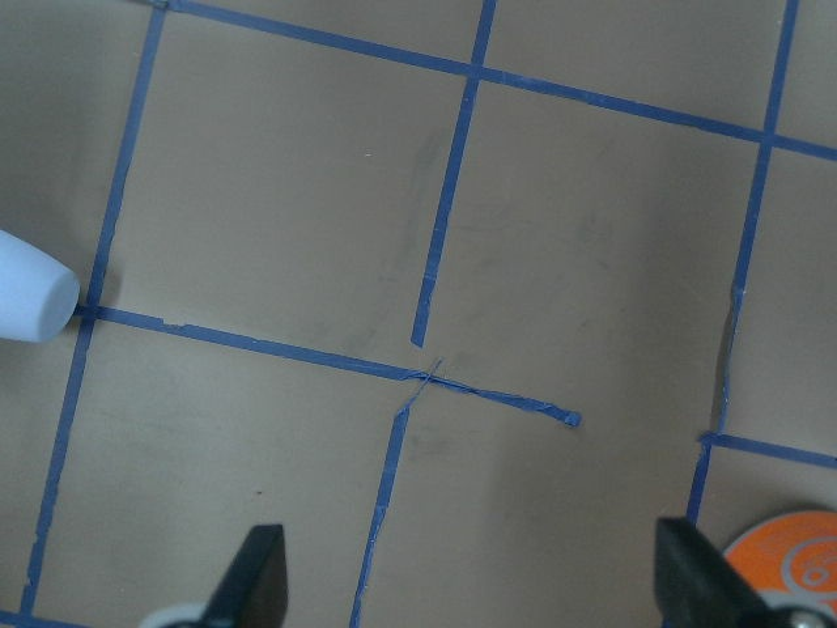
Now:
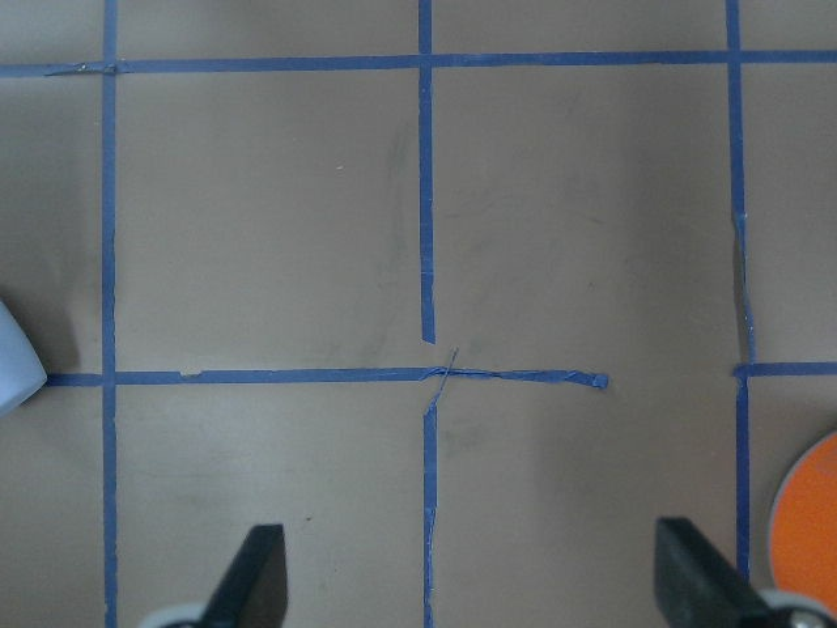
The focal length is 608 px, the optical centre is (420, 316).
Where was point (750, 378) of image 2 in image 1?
[713, 447]
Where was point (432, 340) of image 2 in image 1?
[419, 344]
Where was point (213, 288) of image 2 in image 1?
[216, 245]
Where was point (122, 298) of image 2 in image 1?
[121, 234]
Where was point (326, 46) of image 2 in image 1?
[381, 33]
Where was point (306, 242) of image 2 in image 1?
[318, 221]
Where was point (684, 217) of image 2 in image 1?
[687, 280]
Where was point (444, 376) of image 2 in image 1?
[423, 381]
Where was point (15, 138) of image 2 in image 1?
[48, 48]
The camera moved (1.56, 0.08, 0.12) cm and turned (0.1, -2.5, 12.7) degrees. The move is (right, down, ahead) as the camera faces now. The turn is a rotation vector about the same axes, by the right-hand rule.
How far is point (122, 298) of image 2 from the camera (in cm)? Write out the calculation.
Match in image 1: (121, 234)
Lens distortion: small
With the camera's turn undone = (121, 234) rotated by (-0.1, 2.5, -12.7) degrees = (143, 300)
Disparity in x = 143 - 122 = 21 px
Pixels from centre = 143 - 420 = -277 px
Depth = (focal length * move right - pixels from centre * move ahead) / disparity = (608 * 1.56 - (-277) * 0.12) / 21 = (948.48 - (-33.24)) / 21 = 981.72 / 21 = 46.7 cm
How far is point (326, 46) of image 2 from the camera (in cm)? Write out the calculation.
Match in image 1: (381, 33)
Lens distortion: small
With the camera's turn undone = (381, 33) rotated by (-0.1, 2.5, -12.7) degrees = (347, 48)
Disparity in x = 347 - 326 = 21 px
Pixels from centre = 347 - 420 = -73 px
Depth = (focal length * move right - pixels from centre * move ahead) / disparity = (608 * 1.56 - (-73) * 0.12) / 21 = (948.48 - (-8.76)) / 21 = 957.24 / 21 = 45.6 cm
